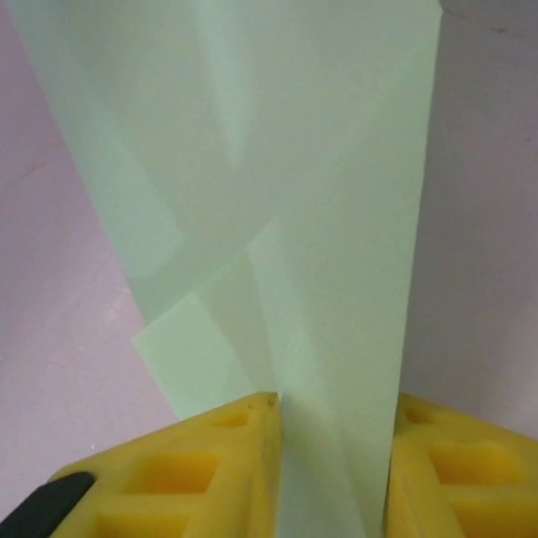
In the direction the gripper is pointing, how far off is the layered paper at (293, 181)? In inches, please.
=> 1.4 in in the pointing direction.
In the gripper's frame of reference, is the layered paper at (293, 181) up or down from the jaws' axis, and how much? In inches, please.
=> Go 1.3 in up.
